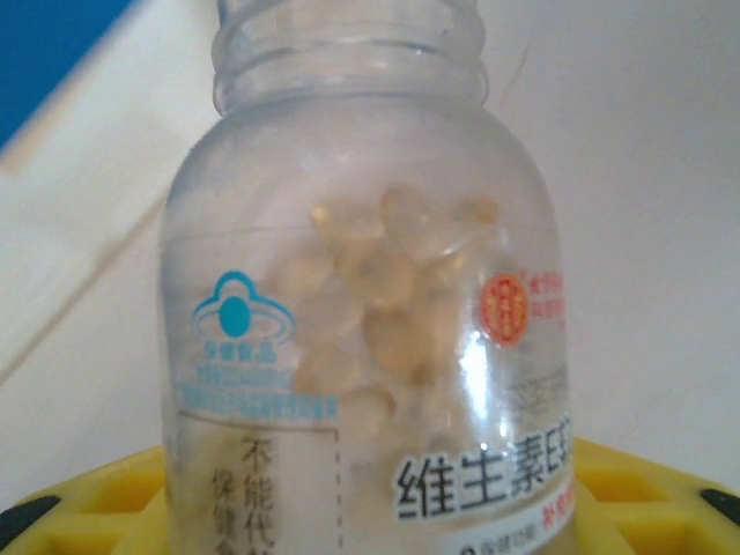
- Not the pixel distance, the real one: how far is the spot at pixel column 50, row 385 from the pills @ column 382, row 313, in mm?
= 496
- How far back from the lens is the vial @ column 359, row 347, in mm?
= 50
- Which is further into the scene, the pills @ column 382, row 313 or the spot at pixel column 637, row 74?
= spot at pixel column 637, row 74
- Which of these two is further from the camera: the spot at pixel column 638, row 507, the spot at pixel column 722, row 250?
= spot at pixel column 722, row 250
